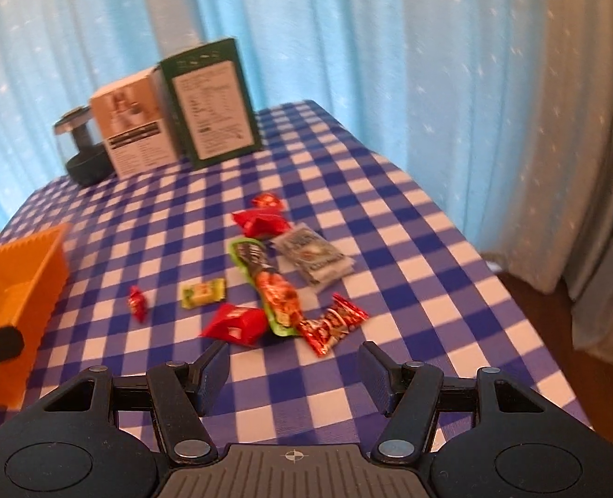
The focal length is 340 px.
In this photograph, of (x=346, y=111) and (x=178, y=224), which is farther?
(x=346, y=111)

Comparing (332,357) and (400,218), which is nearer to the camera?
(332,357)

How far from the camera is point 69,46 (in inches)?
26.65

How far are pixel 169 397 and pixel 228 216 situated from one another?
386mm

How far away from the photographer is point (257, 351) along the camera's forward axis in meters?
0.282

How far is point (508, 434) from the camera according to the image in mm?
54

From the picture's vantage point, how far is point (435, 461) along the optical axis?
0.051 metres

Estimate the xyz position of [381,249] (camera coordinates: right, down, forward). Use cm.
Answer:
(7.7, 0.0, 35.3)

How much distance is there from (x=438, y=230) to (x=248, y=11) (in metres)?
0.661

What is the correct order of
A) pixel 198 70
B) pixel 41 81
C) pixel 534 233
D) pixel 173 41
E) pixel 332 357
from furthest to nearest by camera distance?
pixel 534 233 → pixel 41 81 → pixel 173 41 → pixel 198 70 → pixel 332 357

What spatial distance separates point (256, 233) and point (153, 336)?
0.506ft

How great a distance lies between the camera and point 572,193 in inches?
33.88

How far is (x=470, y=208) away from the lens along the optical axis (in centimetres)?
101.1

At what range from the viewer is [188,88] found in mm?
484

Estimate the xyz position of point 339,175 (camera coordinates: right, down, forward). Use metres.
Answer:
(0.045, -0.101, 0.473)

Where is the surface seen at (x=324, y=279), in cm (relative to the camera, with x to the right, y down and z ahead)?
(1.6, 2.7, 31.4)

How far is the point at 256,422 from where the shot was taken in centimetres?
23.2

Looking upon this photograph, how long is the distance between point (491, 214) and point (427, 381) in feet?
3.801

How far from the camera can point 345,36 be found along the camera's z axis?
2.424 ft

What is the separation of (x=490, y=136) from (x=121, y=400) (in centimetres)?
102.6

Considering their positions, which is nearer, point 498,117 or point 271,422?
point 271,422

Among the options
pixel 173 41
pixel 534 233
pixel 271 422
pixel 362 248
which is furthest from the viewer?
pixel 534 233

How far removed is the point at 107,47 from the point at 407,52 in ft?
2.536
